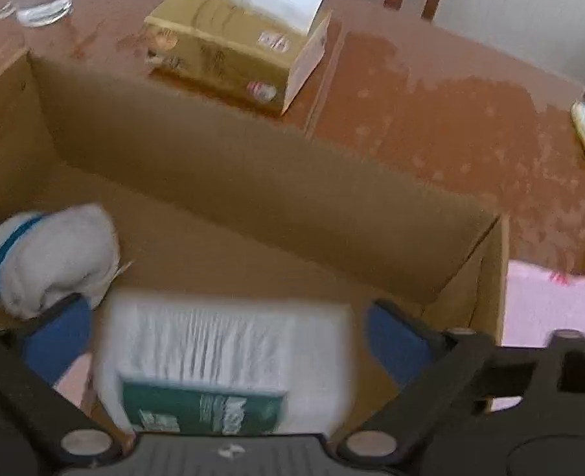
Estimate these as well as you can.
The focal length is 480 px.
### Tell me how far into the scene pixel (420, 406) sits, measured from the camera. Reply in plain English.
Looking through the camera, pixel (420, 406) is about 7.0 cm away.

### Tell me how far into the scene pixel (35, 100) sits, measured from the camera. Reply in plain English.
Looking through the camera, pixel (35, 100) is about 26.4 cm away.

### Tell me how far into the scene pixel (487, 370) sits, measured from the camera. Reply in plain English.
Looking through the camera, pixel (487, 370) is about 8.6 cm away.

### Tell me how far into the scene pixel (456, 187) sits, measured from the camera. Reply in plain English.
Looking through the camera, pixel (456, 187) is about 37.4 cm away.

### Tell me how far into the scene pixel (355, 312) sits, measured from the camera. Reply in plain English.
Looking through the camera, pixel (355, 312) is about 30.1 cm away.

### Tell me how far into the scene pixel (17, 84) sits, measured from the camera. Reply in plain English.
Looking through the camera, pixel (17, 84) is about 24.1 cm away.

